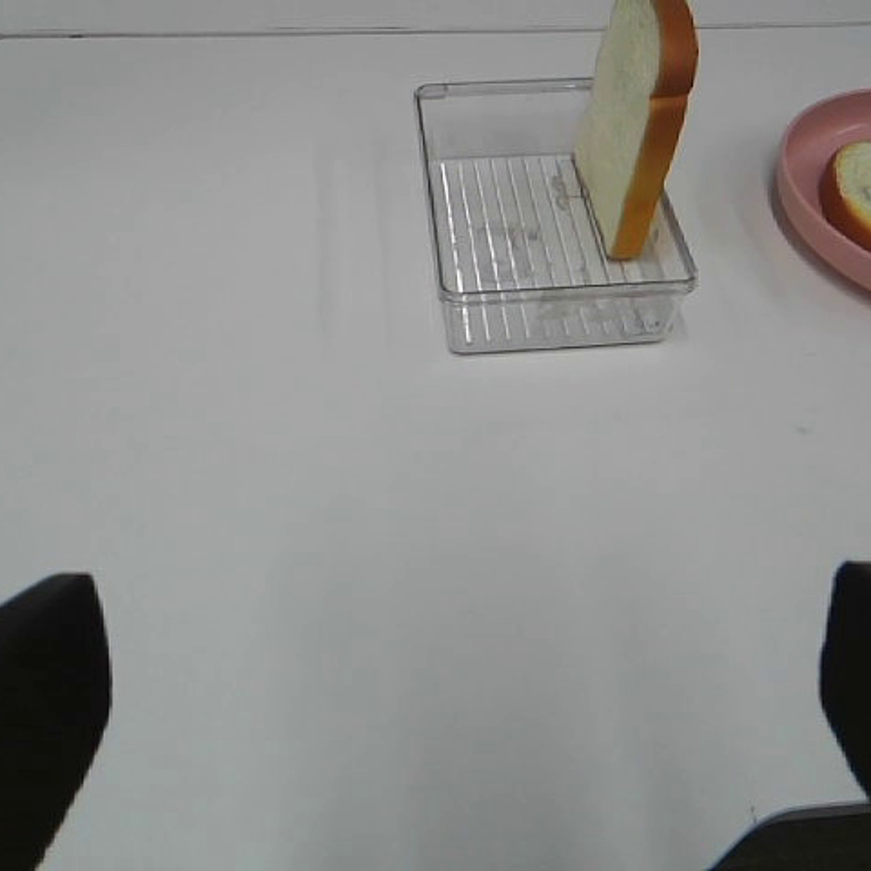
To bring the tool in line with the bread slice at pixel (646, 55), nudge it right.
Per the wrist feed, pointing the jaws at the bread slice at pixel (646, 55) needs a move up.
